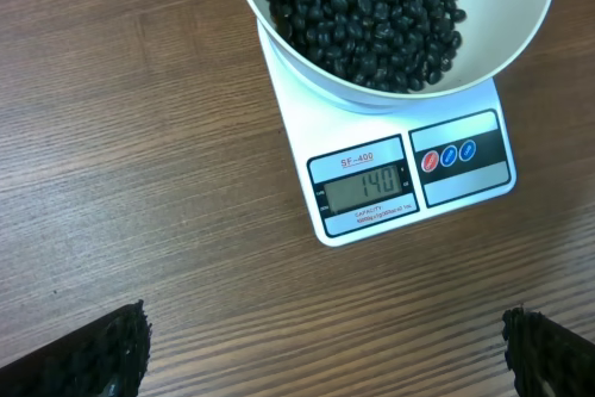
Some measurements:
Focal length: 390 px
Operator: How far do the fingertips need to slide left or right to match up with the scale at x=407, y=219? No need to be exact. Reply in plain English.
Robot: It comes to 2 in to the right.
Operator: I need the approach-axis distance from the fingertips to the scale at x=407, y=219. No need to be exact. Reply in plain English.
Robot: Around 6 in to go.
